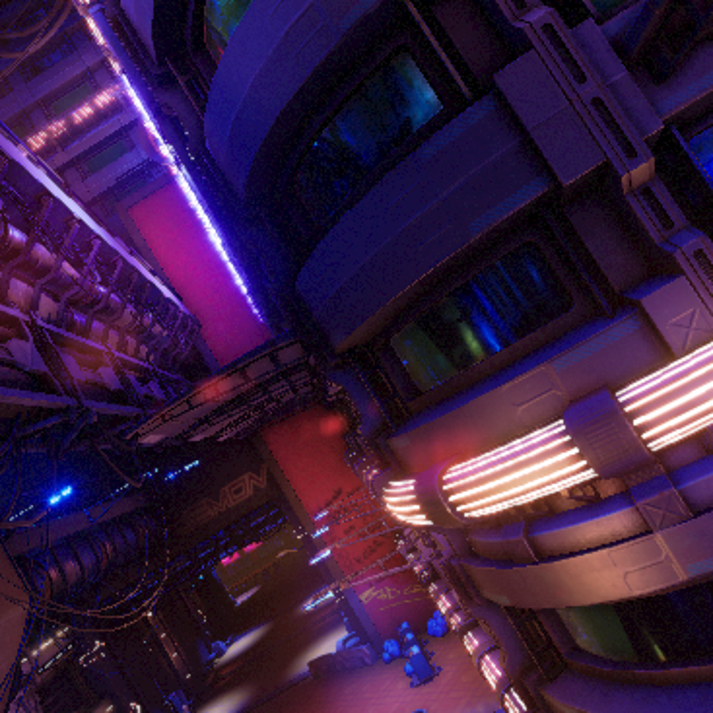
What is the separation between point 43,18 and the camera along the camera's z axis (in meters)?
38.0

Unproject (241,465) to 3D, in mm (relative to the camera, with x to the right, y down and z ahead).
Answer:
(-6199, 5847, 32151)

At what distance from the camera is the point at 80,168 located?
3988 cm

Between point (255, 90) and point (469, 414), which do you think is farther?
point (255, 90)

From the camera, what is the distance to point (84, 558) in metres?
20.9

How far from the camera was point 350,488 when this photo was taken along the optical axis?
99.7 feet

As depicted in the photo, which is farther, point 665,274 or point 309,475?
point 309,475

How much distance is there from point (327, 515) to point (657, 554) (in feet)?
77.9

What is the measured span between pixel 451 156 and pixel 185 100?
19.9ft

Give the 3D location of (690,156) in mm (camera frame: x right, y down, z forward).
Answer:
(3779, -2256, 7947)

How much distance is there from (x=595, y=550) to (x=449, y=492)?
1872mm

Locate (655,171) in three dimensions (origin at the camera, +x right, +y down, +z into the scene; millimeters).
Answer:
(3516, -2164, 8202)

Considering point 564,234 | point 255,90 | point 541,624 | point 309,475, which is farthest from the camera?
point 309,475

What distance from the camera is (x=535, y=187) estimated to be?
766 centimetres

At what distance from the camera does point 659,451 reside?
7604 mm

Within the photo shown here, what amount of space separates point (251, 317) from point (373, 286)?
76.0 ft

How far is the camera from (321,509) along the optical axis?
30.2 meters

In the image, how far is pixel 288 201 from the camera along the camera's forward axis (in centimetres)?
1066

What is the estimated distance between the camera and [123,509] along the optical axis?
26297 mm

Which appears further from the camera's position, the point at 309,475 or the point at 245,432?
the point at 309,475

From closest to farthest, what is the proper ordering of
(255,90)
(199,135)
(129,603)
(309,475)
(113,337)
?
(255,90) < (199,135) < (113,337) < (309,475) < (129,603)

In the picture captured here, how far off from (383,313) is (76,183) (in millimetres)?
36844

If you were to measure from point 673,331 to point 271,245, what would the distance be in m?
6.57
